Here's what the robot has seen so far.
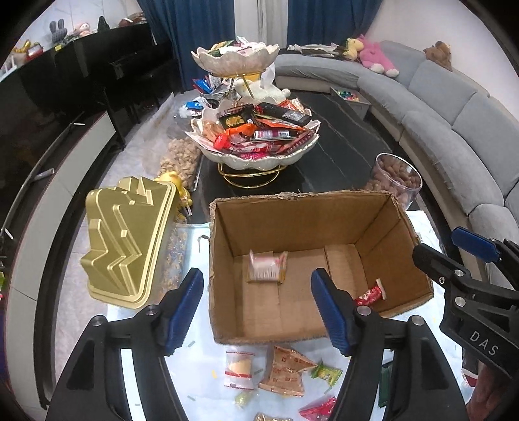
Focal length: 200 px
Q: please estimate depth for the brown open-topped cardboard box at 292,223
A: about 0.260 m
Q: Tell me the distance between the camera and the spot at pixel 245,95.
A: about 0.611 m
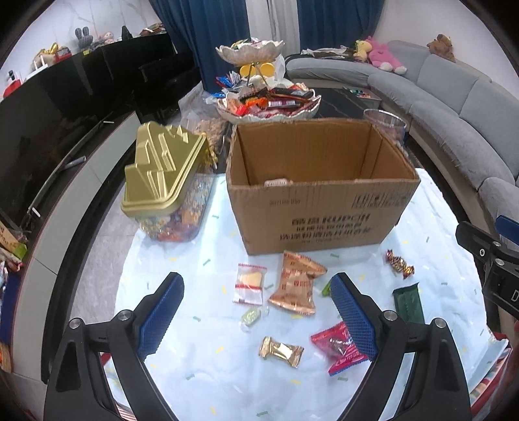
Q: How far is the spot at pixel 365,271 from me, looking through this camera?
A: about 0.272 m
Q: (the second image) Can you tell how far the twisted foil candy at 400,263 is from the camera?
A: about 0.253 m
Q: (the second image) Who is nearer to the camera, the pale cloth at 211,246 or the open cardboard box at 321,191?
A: the open cardboard box
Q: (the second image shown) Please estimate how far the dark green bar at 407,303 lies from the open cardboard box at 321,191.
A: about 0.224 m
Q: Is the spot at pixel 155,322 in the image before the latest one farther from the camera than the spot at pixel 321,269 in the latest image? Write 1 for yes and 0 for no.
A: 0
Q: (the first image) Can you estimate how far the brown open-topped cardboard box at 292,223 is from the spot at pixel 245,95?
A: about 0.579 m
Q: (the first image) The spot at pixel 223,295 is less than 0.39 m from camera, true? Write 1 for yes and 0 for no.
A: 1
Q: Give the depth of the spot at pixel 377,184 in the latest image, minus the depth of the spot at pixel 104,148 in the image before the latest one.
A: -0.877 m
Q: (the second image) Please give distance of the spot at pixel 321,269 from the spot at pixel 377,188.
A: about 0.125 m
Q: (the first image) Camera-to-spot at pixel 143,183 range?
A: about 0.257 m
